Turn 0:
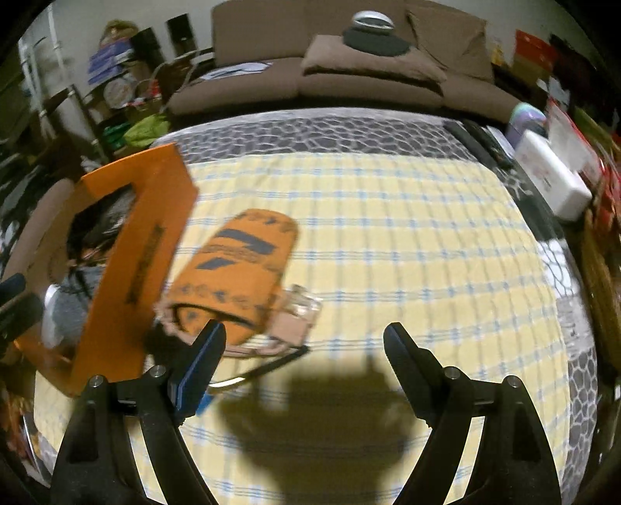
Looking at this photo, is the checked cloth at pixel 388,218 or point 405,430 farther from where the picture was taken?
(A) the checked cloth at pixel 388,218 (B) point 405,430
(A) the checked cloth at pixel 388,218
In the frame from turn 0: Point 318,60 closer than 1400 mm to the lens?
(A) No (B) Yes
(B) Yes
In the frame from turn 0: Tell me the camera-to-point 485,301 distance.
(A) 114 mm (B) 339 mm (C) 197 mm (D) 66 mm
(C) 197 mm
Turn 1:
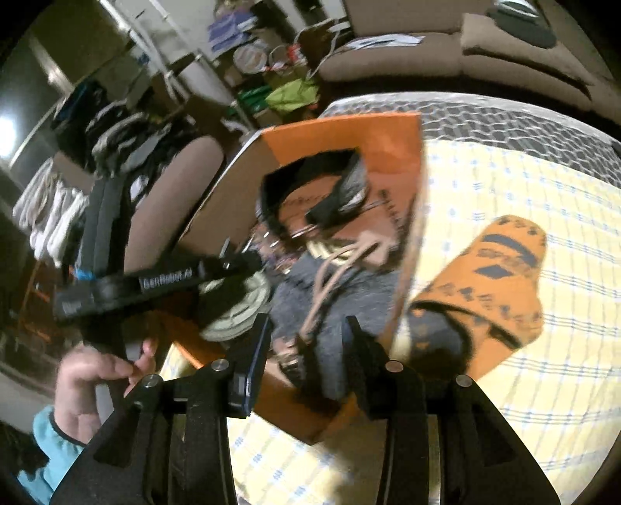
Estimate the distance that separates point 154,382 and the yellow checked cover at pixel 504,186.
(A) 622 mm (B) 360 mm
(B) 360 mm
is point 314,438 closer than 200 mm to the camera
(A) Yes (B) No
(A) Yes
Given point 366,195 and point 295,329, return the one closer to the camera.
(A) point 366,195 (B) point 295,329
(B) point 295,329
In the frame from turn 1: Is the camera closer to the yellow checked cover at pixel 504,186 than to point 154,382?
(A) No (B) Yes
(A) No
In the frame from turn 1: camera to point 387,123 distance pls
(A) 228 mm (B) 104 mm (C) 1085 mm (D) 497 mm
(A) 228 mm
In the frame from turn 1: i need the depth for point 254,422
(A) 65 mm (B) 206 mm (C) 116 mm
(B) 206 mm
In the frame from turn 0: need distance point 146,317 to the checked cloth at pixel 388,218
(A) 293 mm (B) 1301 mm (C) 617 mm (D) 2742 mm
(A) 293 mm
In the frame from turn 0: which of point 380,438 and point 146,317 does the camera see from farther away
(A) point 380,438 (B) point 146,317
(B) point 146,317
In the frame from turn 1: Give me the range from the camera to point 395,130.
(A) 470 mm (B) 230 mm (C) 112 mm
(B) 230 mm
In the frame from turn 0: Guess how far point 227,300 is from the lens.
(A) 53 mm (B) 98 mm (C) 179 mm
(C) 179 mm
